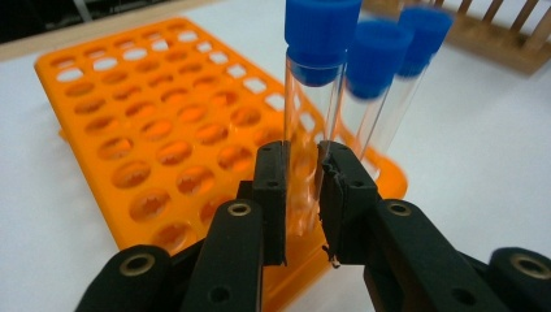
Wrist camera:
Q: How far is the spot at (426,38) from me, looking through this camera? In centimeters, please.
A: 8.6
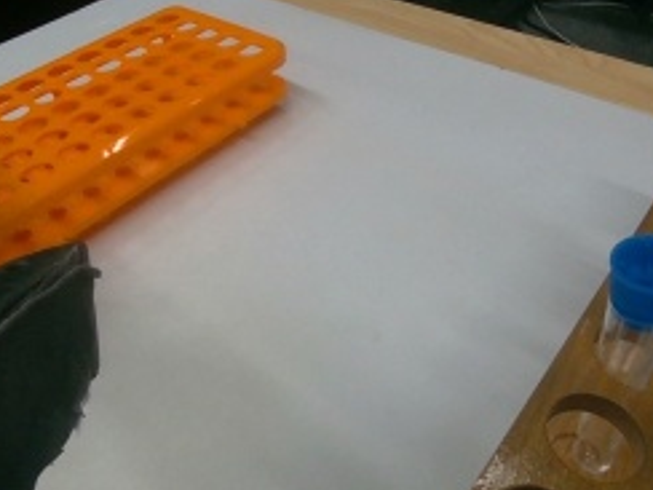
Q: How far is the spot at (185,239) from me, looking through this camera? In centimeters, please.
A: 32.4
